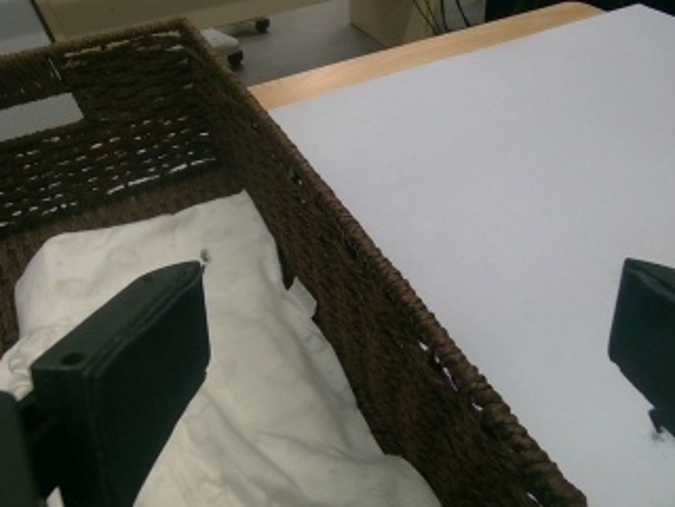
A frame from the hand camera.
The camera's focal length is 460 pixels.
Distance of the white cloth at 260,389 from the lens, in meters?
about 0.23 meters
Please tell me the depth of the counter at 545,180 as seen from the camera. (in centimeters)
about 36 centimeters
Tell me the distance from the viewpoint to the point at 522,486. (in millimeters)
about 113 millimeters
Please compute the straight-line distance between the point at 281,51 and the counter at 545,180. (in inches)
about 71 inches
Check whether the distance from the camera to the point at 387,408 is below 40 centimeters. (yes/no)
yes
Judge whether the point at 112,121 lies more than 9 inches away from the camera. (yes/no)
yes
